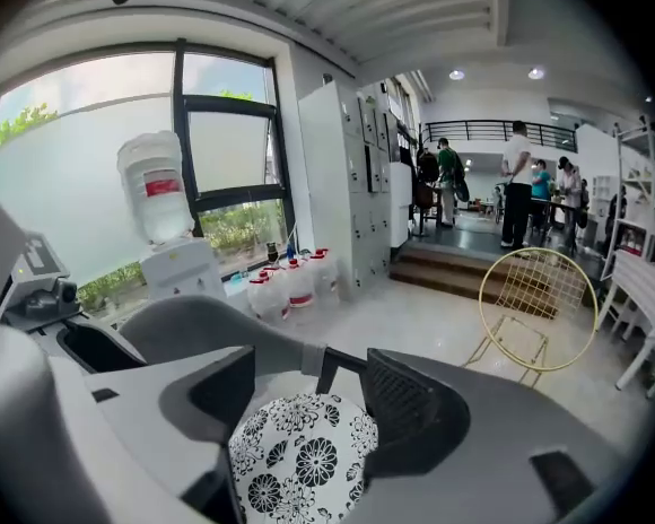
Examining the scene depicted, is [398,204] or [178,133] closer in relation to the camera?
[178,133]

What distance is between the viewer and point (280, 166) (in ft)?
4.904

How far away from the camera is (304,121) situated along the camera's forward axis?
47.68 inches

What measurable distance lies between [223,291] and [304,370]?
593 millimetres

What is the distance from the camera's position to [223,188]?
1.212m

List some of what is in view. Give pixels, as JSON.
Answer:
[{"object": "cushion", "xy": [303, 459]}]

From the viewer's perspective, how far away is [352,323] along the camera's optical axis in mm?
1291

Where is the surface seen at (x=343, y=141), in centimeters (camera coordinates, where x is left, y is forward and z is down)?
(-13.3, 109.6, -86.2)

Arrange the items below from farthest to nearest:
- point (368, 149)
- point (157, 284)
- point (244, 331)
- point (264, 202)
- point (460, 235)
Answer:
point (460, 235) → point (264, 202) → point (368, 149) → point (157, 284) → point (244, 331)

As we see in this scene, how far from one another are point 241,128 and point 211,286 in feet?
4.658

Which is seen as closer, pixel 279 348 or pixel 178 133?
pixel 279 348

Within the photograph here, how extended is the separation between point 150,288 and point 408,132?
6.183 m

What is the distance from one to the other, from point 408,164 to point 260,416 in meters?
2.896

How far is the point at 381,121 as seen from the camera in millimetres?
1467

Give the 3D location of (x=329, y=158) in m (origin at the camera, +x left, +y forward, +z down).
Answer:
(-0.026, 1.216, -0.797)

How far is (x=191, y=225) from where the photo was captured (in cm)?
65.3

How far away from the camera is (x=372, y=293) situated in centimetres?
167.2

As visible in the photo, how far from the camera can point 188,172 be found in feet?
2.998
